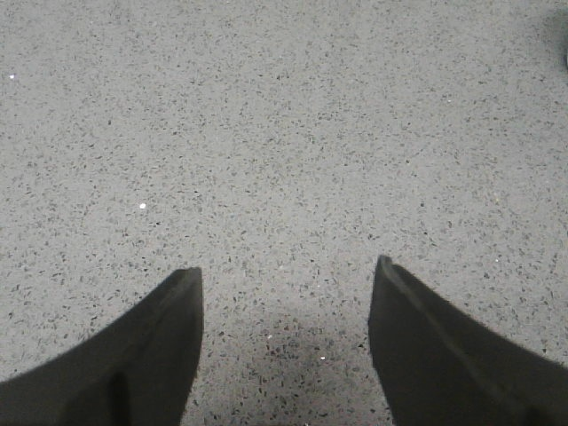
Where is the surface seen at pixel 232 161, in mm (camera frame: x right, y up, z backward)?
(-36, 21, -293)

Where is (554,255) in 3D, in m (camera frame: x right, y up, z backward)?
(0.158, -0.036, -0.257)

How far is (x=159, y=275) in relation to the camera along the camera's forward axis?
254mm

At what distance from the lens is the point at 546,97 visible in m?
0.316

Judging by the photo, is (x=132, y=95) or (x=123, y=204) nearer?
(x=123, y=204)

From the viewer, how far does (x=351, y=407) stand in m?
0.219

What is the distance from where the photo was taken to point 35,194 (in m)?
0.283

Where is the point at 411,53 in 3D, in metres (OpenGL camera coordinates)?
(0.098, 0.108, -0.340)

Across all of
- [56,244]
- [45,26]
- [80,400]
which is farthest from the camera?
[45,26]

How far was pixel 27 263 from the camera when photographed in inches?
10.22

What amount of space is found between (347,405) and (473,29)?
0.976 feet

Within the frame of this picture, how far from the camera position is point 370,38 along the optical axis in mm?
349

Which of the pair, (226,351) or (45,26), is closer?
(226,351)

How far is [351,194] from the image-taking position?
0.279 metres

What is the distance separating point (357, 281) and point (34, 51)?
30.6cm

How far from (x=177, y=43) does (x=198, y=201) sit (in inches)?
5.82

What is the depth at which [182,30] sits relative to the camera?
357 millimetres

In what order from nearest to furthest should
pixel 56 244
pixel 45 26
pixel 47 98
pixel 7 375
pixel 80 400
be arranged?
pixel 80 400 < pixel 7 375 < pixel 56 244 < pixel 47 98 < pixel 45 26

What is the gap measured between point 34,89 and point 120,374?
12.66 inches

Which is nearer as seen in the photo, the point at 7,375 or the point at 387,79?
the point at 7,375

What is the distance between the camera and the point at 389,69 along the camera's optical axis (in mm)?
332

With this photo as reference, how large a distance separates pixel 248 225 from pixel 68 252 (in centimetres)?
10.8

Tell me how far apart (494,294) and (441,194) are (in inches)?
2.62
